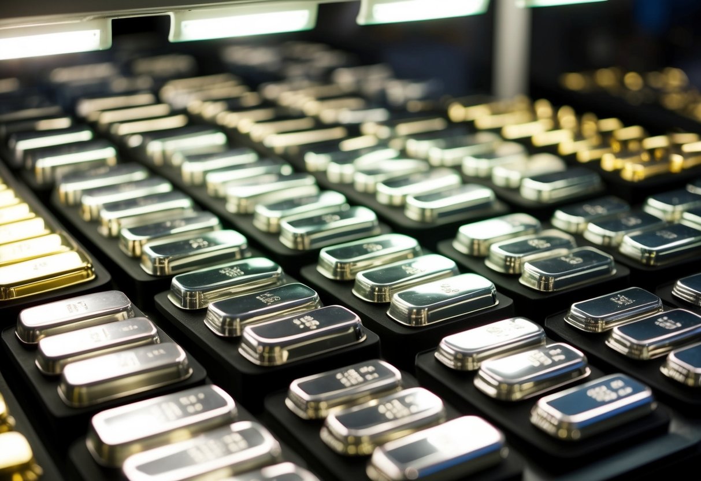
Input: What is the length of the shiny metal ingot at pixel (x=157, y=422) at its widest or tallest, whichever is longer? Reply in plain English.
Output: Best guess, 0.080m.
